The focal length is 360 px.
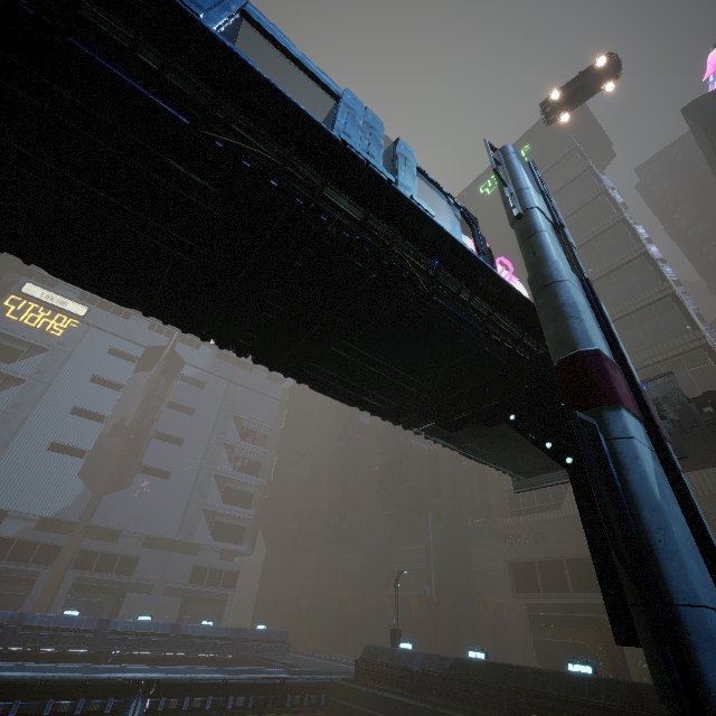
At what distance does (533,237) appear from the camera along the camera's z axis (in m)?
8.34

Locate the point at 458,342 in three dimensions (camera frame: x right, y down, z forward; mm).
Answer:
(2151, -324, 7691)

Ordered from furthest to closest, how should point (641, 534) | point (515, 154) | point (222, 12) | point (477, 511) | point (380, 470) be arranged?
point (380, 470), point (477, 511), point (515, 154), point (222, 12), point (641, 534)

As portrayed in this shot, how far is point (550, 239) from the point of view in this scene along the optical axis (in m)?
8.17

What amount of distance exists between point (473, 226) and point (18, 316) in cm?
7532

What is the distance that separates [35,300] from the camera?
60031 mm

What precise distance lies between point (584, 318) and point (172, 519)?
67.6 m

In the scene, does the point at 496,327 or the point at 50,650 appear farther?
the point at 50,650

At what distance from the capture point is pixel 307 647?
5075 centimetres

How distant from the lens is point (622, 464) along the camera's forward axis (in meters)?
5.01

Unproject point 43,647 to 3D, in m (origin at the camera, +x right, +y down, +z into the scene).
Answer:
(-24.19, 22.21, 27.50)

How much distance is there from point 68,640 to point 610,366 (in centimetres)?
4174

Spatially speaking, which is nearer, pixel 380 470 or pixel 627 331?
pixel 627 331

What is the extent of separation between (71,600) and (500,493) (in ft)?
187

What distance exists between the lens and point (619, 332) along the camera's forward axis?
35.4 m

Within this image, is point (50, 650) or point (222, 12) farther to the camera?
point (50, 650)

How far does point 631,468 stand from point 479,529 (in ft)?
137

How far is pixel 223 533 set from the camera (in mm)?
62438

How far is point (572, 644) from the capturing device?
1093 inches

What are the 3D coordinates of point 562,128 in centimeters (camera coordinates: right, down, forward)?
(3105, -3496, 5444)

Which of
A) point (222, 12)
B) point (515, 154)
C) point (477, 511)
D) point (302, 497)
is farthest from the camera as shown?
point (302, 497)

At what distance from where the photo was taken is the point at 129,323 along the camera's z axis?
6781cm

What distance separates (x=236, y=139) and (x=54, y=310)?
75358 millimetres
